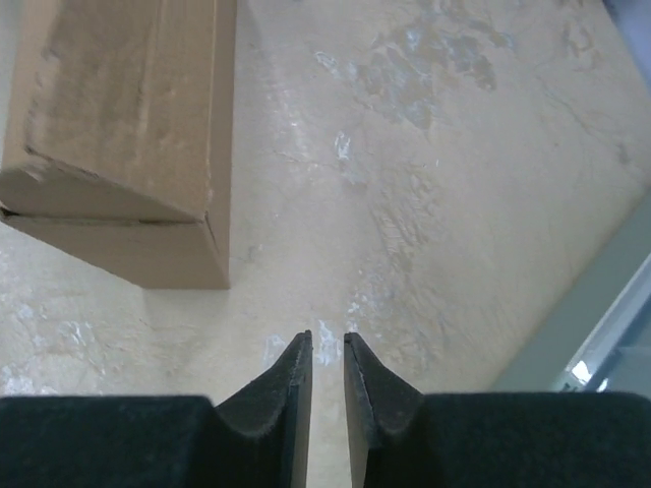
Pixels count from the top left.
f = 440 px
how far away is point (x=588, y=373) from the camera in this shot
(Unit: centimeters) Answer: 24.0 cm
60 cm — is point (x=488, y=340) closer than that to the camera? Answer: yep
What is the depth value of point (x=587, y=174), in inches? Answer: 16.2 in
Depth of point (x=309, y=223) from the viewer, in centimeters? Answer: 34.3 cm
